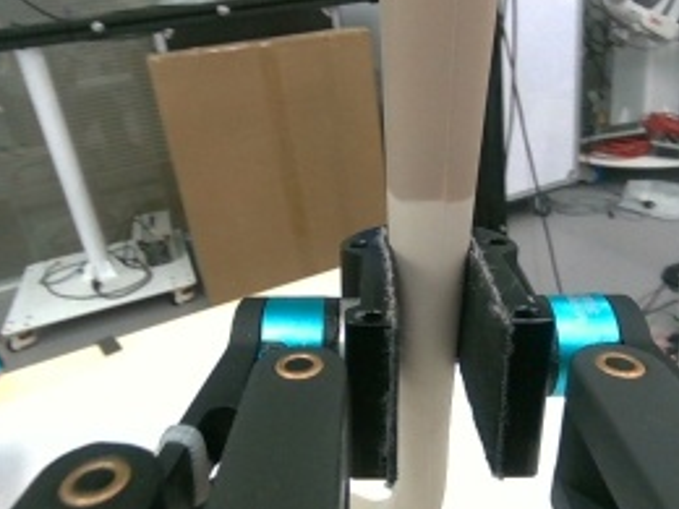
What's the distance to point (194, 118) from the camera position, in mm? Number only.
1910
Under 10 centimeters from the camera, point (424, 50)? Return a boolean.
true
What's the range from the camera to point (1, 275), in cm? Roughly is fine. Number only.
257
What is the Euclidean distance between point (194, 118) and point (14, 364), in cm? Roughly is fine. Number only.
103
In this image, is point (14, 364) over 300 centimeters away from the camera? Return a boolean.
false
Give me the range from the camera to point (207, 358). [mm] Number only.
619
